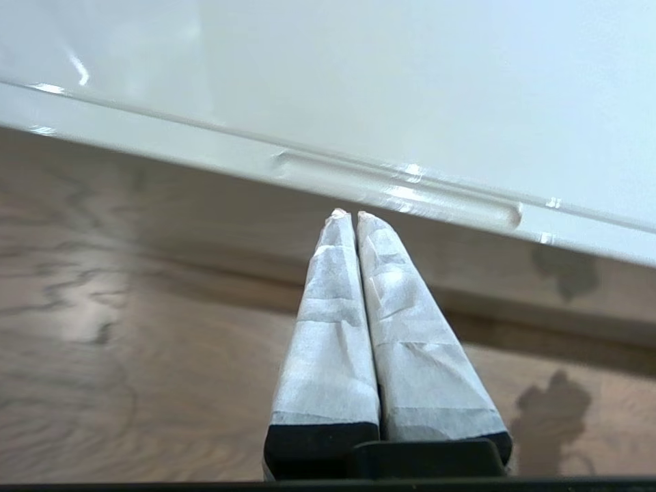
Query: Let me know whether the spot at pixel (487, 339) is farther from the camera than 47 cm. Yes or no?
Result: yes
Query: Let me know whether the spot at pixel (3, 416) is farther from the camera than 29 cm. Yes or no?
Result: yes
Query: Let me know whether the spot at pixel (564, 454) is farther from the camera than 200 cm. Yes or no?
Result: no
